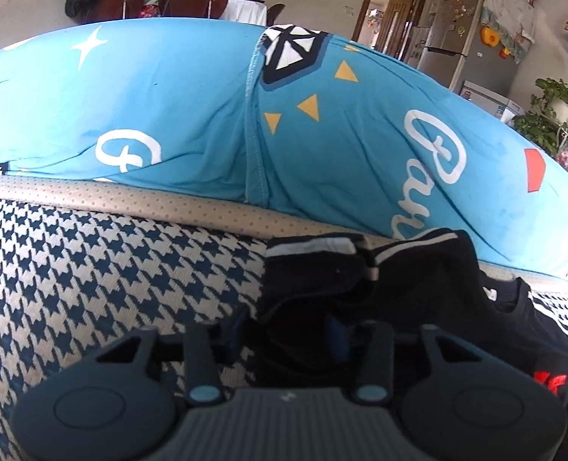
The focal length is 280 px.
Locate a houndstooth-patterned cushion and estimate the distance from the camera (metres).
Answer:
[91, 271], 0.172 metres

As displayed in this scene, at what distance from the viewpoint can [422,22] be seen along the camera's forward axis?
104.79 inches

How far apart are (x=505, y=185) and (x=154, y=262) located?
370 mm

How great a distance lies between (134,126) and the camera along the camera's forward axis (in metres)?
0.220

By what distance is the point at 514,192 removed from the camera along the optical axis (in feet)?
0.845

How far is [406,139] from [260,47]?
0.155m

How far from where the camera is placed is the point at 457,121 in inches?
9.10

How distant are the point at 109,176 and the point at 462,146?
352mm

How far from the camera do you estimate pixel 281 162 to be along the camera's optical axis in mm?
237

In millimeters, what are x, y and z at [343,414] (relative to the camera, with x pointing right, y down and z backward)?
(12, 39, -49)

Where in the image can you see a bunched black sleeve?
(320, 281)

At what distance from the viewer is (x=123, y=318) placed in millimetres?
154

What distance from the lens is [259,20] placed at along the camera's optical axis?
1.338 m

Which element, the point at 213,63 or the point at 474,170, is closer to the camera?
the point at 213,63

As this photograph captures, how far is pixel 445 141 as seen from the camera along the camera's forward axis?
0.775ft

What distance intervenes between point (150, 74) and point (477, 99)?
2.022 m

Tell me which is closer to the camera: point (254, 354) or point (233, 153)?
point (254, 354)

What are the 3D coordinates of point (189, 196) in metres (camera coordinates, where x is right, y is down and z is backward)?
(-0.083, -0.030, -0.239)

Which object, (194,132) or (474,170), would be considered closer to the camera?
(194,132)

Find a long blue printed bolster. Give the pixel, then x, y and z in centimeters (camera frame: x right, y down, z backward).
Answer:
[205, 114], at (-6.6, -9.8, -21.9)
